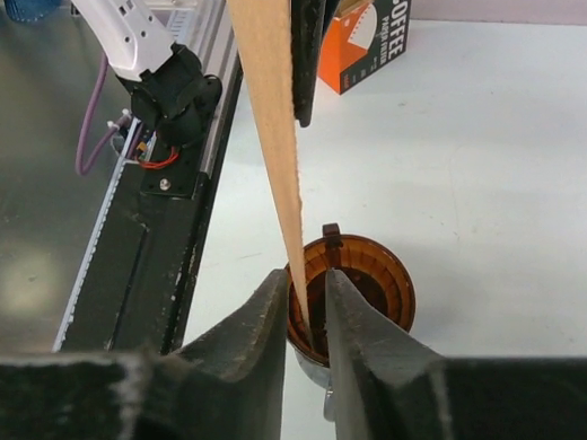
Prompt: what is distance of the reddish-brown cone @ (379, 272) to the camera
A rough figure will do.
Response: 35cm

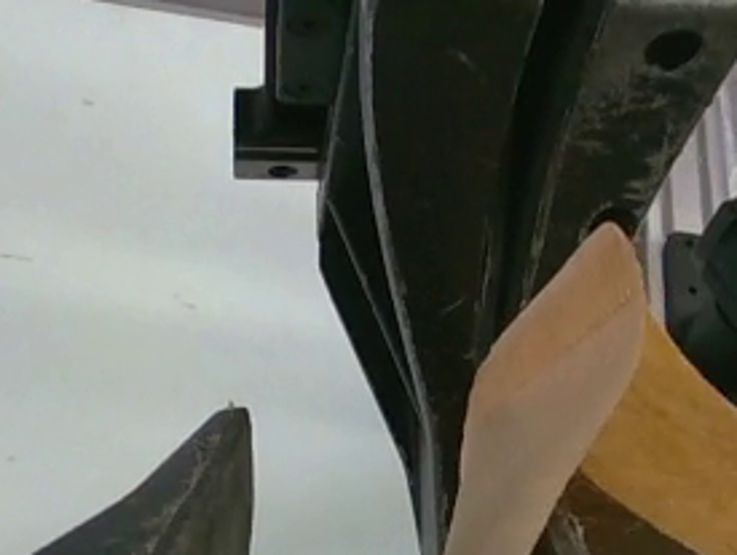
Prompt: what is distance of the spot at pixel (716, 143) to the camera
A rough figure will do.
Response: 78cm

